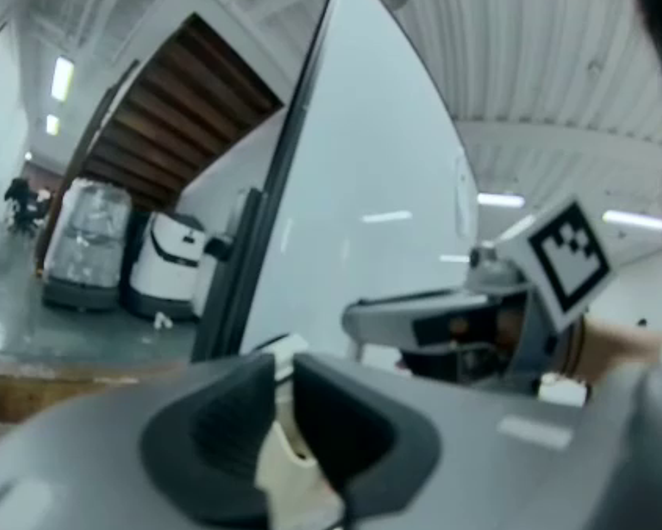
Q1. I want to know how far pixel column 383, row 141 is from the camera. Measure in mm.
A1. 370 millimeters.

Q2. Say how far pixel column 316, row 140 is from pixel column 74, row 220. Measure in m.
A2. 2.271 meters.

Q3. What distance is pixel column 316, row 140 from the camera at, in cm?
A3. 25.2 centimeters.

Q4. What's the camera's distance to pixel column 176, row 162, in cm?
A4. 230.8 centimeters.

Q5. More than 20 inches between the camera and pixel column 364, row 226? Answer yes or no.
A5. No.

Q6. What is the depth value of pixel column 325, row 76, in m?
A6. 0.254 meters.

